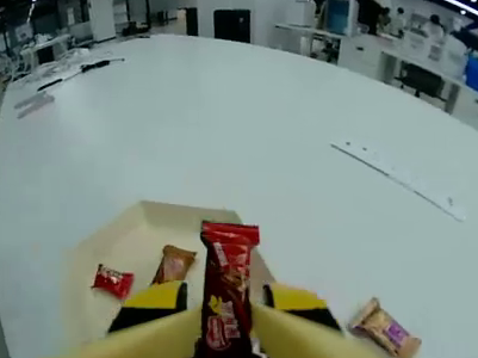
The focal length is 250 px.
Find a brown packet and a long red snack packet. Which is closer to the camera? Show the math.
Brown packet: at (172, 264), depth ≈ 23.1 cm
Long red snack packet: at (229, 252), depth ≈ 13.2 cm
Comparison: 13.2 < 23.1
Closer: long red snack packet
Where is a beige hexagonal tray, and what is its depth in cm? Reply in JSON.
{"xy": [116, 234], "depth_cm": 25.7}
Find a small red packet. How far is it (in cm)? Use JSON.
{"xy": [112, 281], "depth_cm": 21.6}
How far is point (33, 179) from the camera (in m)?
0.359
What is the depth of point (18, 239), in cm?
25.9
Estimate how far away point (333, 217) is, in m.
0.299
